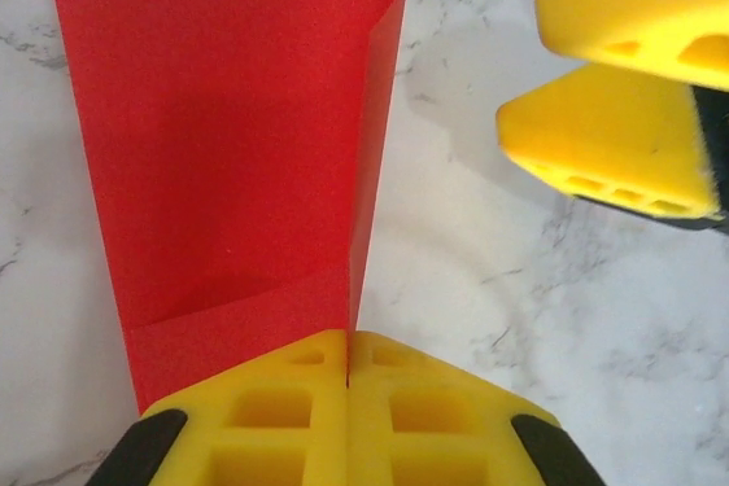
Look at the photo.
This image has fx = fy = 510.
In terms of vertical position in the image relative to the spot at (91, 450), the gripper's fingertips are further up.
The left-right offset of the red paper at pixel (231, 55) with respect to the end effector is 3.0 centimeters to the left.
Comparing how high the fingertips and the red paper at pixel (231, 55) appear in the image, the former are lower.
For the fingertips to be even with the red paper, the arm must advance 5.8 centimeters.
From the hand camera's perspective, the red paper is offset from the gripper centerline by 4.2 centimeters up.
